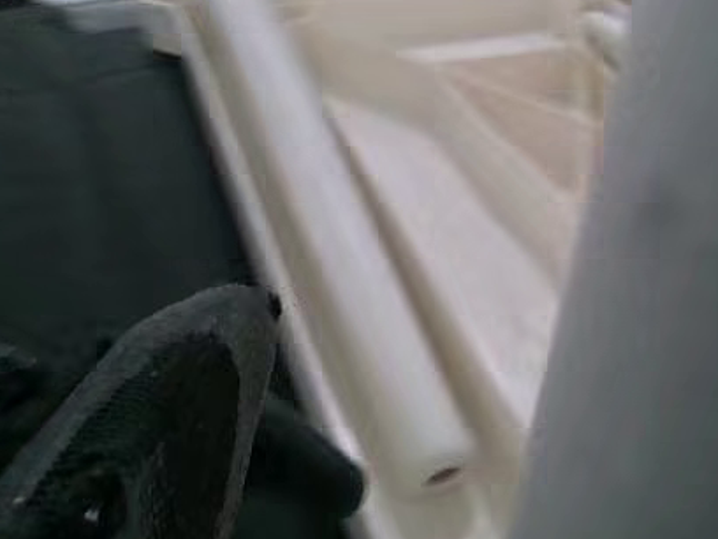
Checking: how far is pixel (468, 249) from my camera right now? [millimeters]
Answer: About 283 mm.
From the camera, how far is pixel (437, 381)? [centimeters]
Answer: About 21.6 cm.
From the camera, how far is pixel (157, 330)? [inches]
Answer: About 3.5 in.
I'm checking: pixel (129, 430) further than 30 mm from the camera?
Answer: Yep.
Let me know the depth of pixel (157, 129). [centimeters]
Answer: About 36.7 cm.
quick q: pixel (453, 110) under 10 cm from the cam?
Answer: Nope.
